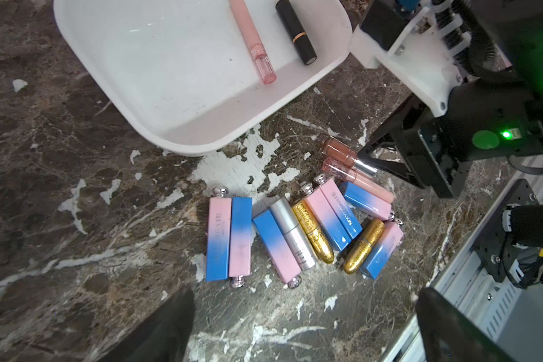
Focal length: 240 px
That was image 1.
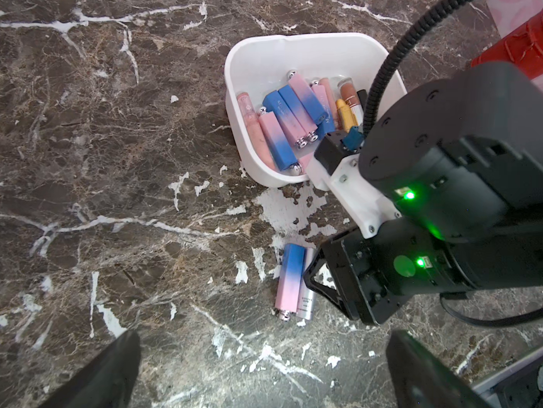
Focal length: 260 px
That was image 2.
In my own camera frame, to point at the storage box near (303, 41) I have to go up.
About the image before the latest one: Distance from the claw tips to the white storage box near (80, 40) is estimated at 23.0 cm.
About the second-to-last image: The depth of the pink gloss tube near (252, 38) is 27.9 cm.
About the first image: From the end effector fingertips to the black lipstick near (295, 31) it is 29.0 cm.
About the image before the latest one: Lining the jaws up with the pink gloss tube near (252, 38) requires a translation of 6.2 cm to the left and 8.1 cm up.
